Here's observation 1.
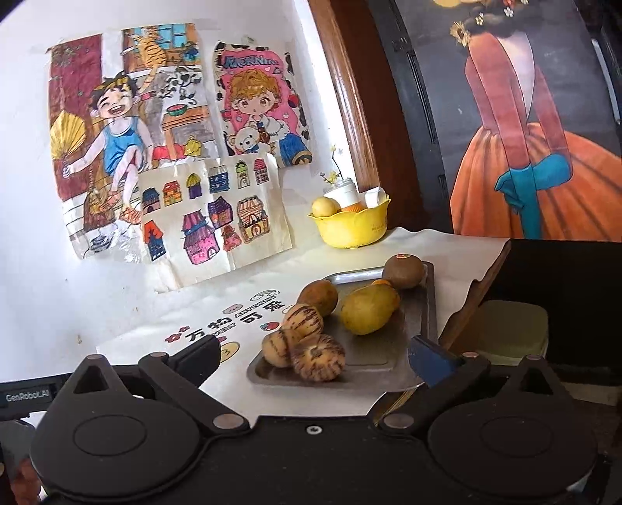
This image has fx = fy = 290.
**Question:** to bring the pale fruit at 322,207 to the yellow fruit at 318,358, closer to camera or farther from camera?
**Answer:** Closer.

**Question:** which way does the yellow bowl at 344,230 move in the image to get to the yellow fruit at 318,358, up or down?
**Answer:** Down.

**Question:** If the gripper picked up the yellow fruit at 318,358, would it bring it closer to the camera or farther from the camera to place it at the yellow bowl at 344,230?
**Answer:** Farther.

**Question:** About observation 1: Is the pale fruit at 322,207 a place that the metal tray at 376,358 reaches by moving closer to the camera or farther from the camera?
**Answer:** Farther.

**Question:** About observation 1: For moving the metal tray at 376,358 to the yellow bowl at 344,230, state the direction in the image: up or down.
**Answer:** Up.

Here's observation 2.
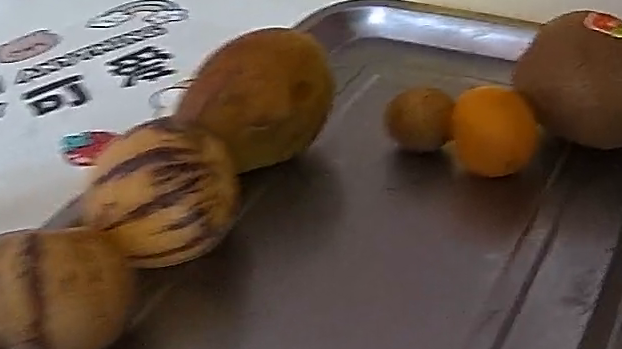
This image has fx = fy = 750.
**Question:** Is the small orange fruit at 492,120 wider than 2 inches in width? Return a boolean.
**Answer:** False

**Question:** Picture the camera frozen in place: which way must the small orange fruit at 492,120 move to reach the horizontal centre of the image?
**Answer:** Left.

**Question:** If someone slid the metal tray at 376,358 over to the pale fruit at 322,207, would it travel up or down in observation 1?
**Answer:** Up.

